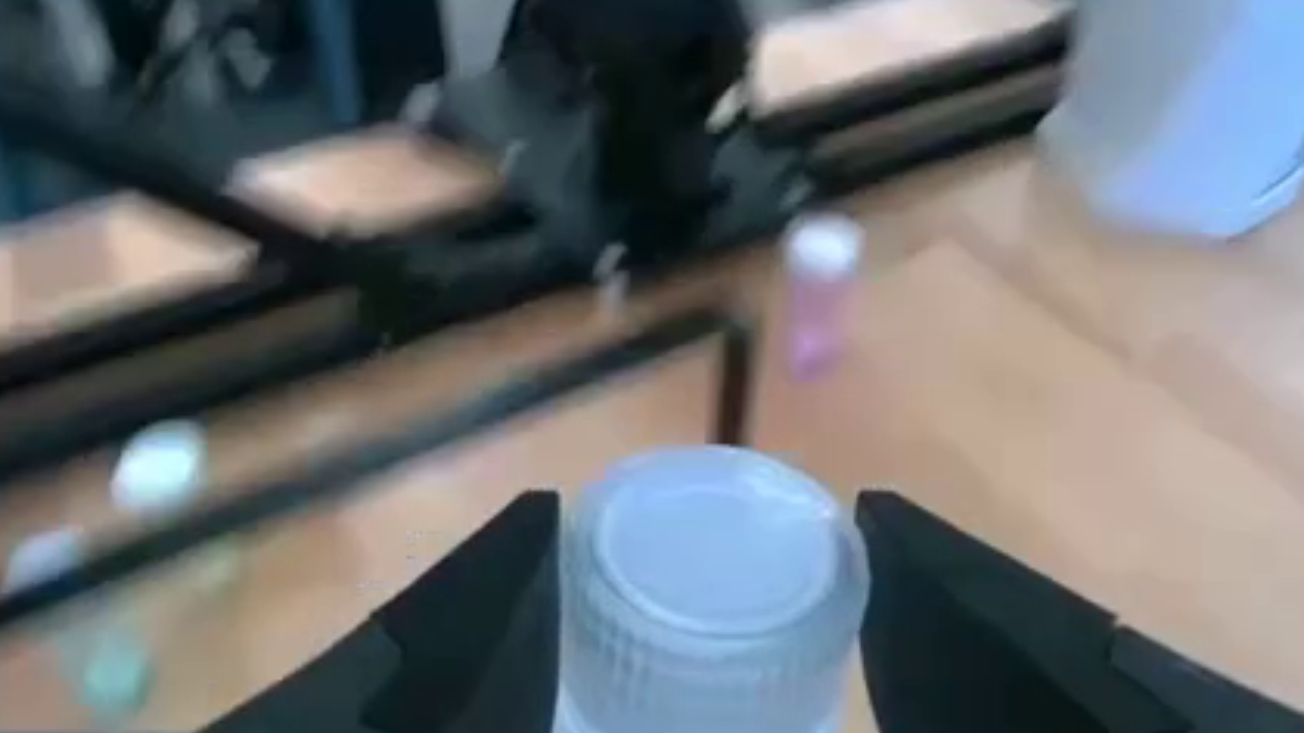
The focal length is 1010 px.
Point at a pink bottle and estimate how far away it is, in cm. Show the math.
Position in the image: (824, 240)
Edges: (822, 215), (822, 368)
Size in pixels = 368 − 215 = 153 px
Physical size ≈ 6.9 cm
Distance from the camera = focal length × physical size ÷ size in pixels = 1010 × 6.9 ÷ 153 = 45.5 cm
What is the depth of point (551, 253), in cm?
47.5
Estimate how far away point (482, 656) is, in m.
0.07
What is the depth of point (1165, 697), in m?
0.07
